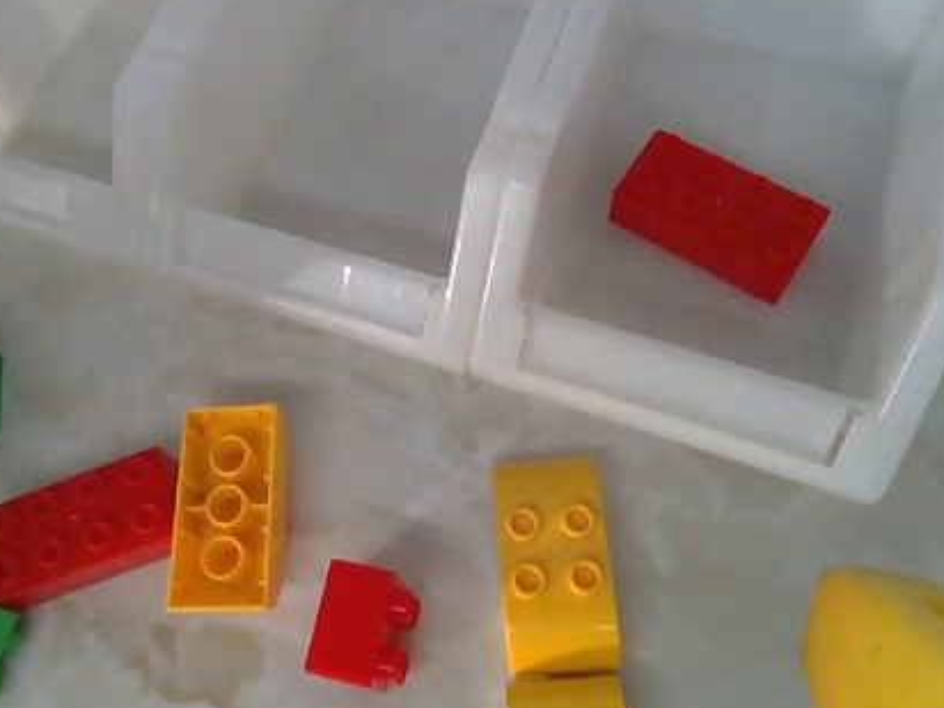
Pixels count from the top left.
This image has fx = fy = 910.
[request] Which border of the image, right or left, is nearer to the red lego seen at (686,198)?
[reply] Right
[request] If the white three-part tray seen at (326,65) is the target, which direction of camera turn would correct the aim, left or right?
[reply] Left
